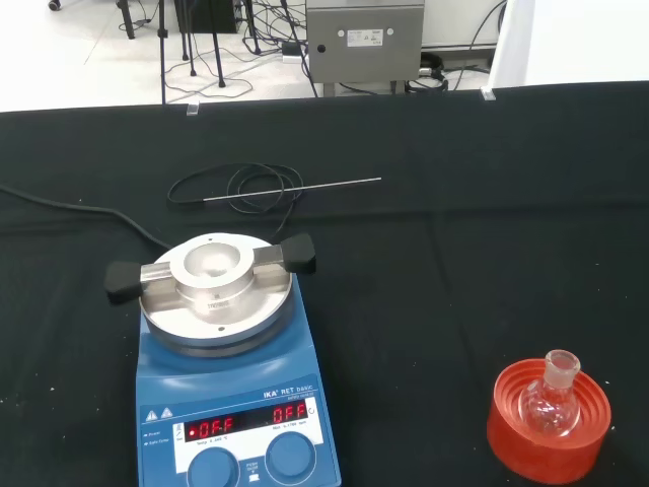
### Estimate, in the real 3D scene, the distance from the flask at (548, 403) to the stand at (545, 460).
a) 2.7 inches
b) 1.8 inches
b) 1.8 inches

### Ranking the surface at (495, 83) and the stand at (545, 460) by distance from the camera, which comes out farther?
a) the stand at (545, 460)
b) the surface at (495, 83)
b) the surface at (495, 83)

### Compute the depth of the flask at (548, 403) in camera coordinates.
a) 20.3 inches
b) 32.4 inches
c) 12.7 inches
a) 20.3 inches

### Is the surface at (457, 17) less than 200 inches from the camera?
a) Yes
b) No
a) Yes

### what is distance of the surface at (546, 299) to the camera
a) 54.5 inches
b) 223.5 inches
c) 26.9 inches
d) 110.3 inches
c) 26.9 inches

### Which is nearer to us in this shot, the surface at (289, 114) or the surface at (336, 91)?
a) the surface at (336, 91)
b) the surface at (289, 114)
b) the surface at (289, 114)

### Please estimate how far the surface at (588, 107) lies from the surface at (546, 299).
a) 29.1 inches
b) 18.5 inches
b) 18.5 inches

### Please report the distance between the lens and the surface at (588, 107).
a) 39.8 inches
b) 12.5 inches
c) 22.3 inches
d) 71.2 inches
a) 39.8 inches

